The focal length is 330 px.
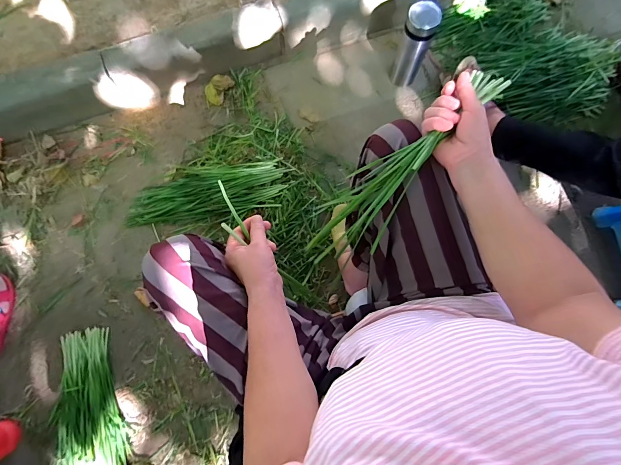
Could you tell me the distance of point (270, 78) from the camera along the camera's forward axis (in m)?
1.055

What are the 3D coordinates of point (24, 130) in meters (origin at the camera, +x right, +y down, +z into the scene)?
(-0.860, -0.306, 0.979)

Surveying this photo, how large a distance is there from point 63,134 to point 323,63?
0.845 m

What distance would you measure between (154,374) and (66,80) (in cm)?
83.2

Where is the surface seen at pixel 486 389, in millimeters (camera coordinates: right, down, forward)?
(125, 112, 232)

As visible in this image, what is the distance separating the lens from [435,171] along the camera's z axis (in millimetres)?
490

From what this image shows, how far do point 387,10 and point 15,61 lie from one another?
1109 mm

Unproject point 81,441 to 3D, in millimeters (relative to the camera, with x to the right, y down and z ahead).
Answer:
(-568, 519, 808)

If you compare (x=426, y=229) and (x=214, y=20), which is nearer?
(x=426, y=229)

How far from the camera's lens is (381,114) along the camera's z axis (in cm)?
100.8

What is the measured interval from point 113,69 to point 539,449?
113.9 centimetres

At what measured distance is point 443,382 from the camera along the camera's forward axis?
0.256 m

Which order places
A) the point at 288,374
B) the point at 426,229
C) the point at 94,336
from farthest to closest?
the point at 94,336 > the point at 426,229 > the point at 288,374

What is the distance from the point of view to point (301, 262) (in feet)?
3.003

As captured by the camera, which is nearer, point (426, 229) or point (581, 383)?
point (581, 383)

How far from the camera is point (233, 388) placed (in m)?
0.442

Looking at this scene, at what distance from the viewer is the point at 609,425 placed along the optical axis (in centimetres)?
18.0

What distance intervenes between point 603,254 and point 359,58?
0.935 meters

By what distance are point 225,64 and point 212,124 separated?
0.620ft

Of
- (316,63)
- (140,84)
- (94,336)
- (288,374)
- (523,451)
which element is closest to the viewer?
(523,451)

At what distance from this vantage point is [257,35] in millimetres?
958

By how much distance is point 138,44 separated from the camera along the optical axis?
907 mm

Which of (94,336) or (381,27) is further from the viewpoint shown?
(381,27)
